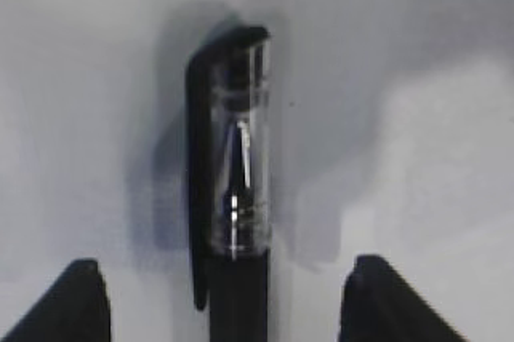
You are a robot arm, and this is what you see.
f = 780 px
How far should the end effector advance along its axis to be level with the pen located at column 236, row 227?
0.9 cm

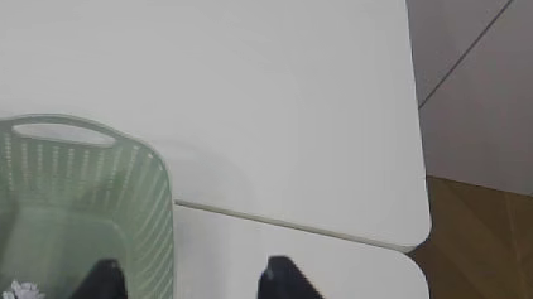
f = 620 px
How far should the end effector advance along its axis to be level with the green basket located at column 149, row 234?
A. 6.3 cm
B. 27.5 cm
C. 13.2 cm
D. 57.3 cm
B.

